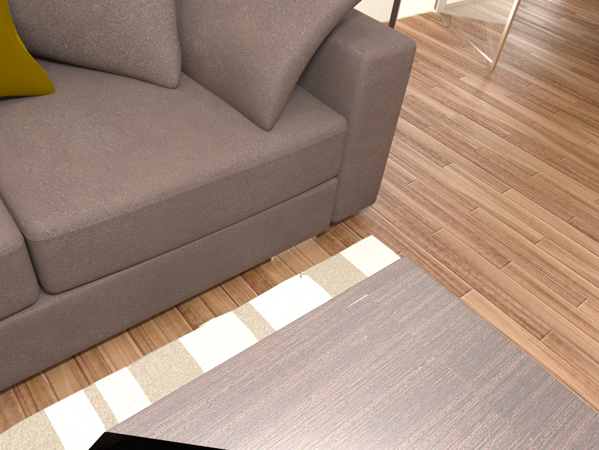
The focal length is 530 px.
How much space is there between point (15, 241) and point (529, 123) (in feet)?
8.85

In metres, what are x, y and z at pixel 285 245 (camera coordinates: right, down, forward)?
(-0.05, 0.08, 1.92)

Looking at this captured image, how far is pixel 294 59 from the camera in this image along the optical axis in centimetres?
152

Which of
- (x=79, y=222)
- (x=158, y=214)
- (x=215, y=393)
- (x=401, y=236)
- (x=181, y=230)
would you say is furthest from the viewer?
(x=401, y=236)

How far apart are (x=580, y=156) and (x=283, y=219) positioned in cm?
184

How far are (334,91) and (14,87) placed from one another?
3.16ft

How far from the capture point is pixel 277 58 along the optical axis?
4.95ft

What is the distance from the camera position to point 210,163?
1.46m

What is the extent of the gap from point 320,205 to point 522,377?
1014 millimetres

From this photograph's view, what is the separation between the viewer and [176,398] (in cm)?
92

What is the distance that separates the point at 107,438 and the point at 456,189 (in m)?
1.94

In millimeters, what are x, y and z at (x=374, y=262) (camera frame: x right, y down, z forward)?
(287, 144, 2020)

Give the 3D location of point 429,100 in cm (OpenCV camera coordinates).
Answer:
(75, -72, 306)

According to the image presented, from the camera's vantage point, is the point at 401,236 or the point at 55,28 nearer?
the point at 55,28

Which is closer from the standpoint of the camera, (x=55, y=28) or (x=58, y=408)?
(x=58, y=408)

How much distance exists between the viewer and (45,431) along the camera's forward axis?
1408mm

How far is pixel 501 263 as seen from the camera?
2096 millimetres

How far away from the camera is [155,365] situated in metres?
1.59

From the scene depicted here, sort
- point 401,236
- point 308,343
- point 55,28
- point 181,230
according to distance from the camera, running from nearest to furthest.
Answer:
1. point 308,343
2. point 181,230
3. point 55,28
4. point 401,236

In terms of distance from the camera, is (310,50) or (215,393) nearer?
(215,393)

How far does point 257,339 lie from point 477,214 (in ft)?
3.86

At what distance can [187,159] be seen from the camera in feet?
4.76

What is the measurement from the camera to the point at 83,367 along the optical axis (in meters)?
1.56
